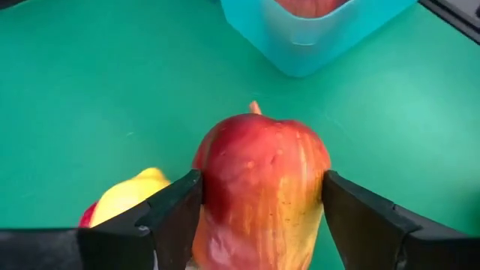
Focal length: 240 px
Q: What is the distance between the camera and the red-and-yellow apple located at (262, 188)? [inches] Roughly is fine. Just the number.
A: 4
